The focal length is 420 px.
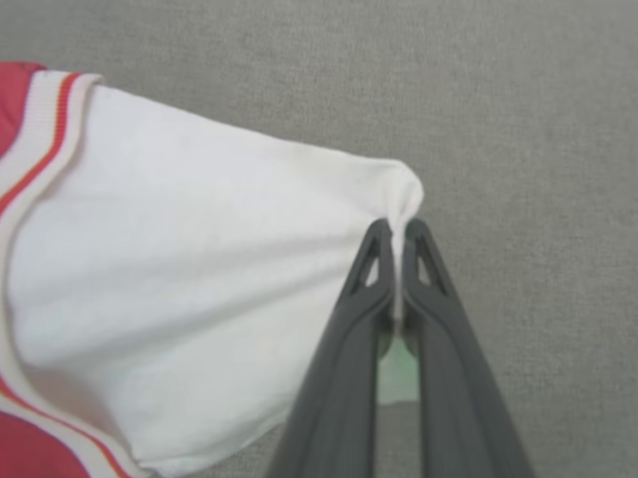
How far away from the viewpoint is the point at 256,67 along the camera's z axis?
237 millimetres

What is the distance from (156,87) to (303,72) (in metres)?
0.078

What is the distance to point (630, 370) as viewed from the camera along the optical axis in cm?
18.5

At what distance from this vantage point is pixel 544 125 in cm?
22.4

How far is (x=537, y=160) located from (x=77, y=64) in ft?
0.841

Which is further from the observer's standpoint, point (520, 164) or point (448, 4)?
point (448, 4)

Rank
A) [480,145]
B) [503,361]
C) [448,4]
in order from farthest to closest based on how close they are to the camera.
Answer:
[448,4] > [480,145] > [503,361]

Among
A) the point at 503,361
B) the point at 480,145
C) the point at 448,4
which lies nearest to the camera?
the point at 503,361

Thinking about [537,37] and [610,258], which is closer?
[610,258]

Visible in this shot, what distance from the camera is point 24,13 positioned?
25.4cm

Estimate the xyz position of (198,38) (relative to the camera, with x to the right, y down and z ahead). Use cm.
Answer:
(-6.8, -11.5, 24.5)

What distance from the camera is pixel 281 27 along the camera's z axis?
248 mm

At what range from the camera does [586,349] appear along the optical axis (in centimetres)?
18.8

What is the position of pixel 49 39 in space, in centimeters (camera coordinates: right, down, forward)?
(-14.8, -11.1, 24.6)

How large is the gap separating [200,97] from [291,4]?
0.284 ft

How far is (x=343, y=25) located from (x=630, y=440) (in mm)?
271

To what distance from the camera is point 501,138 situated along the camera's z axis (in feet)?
0.723

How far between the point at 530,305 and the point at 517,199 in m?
0.057

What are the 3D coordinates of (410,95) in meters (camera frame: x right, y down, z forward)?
(0.052, -0.082, 0.230)

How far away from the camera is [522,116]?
22.6 cm

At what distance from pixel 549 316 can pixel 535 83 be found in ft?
0.467

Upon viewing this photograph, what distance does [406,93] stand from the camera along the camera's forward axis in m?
0.230
